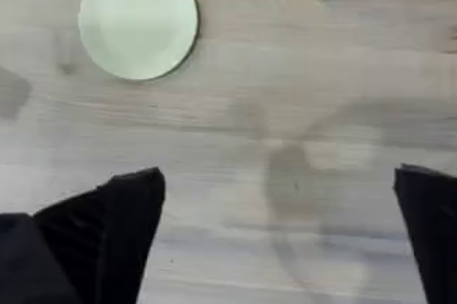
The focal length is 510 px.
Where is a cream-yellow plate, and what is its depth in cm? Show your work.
Position in the image: (138, 15)
Edges: (79, 20), (197, 20)
Apparent span = 197 - 79 = 118 px
Physical span ≈ 11.6 cm
Distance = focal length · physical span / apparent span = 510 · 11.6 / 118 = 50.1 cm
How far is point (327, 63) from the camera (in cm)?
48.4
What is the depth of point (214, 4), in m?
0.489
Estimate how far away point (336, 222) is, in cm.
48.6
